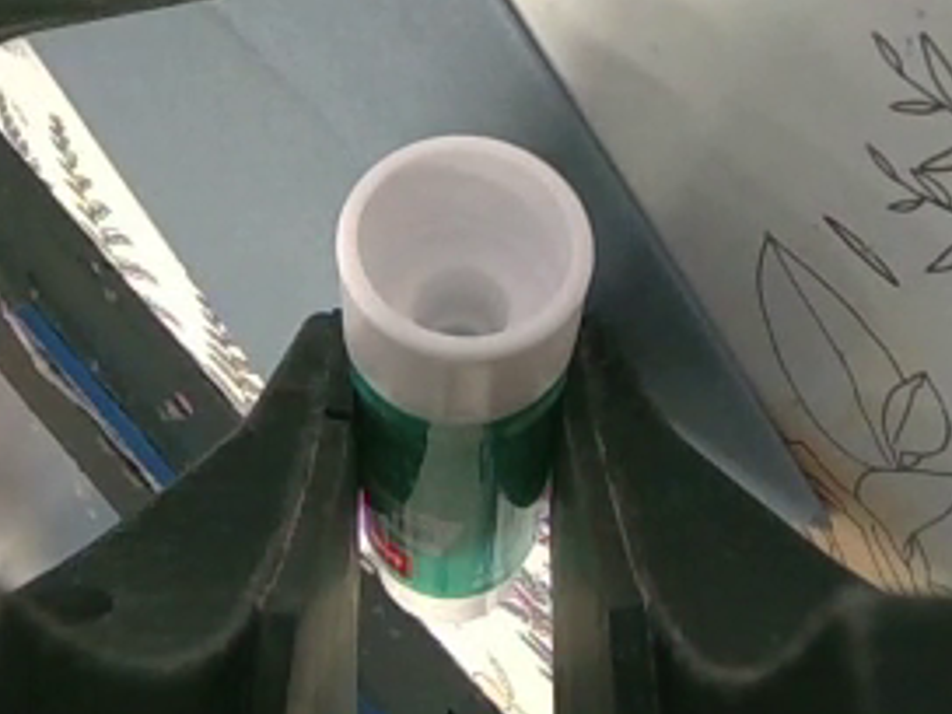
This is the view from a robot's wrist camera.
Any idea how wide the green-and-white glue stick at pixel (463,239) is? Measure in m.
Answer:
Around 0.016 m.
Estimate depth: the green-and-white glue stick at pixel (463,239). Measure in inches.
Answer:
Around 4.4 in.
